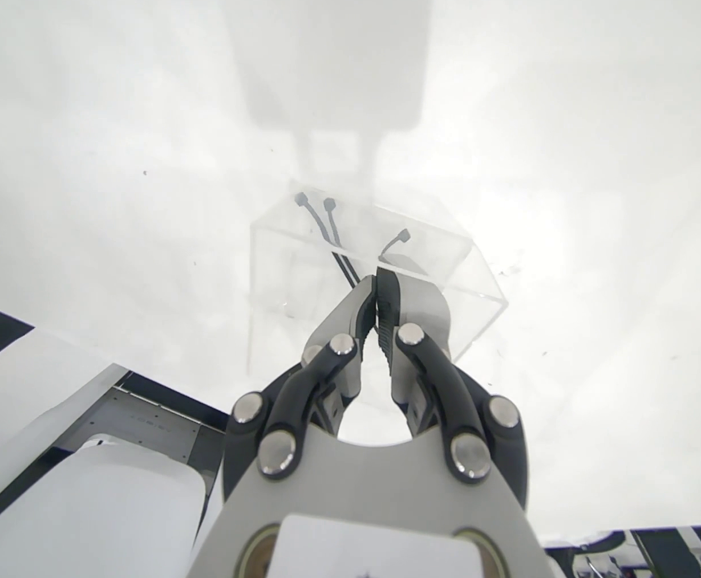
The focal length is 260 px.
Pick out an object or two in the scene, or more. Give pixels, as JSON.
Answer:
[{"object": "clear box", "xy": [480, 277]}]

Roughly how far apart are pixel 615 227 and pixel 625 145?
3.6 cm

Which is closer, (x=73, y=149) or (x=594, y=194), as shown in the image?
(x=594, y=194)

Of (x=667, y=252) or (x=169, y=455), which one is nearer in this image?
(x=667, y=252)

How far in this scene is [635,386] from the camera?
0.525ft

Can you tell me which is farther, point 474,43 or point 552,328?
point 552,328

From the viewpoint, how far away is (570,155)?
0.286 feet

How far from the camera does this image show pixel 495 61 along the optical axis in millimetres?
75

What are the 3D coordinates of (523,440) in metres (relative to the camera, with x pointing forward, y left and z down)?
(0.063, -0.044, 0.038)

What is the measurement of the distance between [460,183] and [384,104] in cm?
4.3

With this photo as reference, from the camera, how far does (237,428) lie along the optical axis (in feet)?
0.242

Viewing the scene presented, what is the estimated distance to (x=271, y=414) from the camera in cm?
7.2

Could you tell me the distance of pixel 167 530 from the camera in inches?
11.47

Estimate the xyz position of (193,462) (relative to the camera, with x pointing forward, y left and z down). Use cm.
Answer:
(56.4, 30.6, 34.0)

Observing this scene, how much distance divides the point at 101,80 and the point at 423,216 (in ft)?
0.454

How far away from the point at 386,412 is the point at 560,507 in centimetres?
29.3

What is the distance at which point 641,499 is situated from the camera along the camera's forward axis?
0.881 ft

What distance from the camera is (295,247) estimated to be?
13.7 centimetres
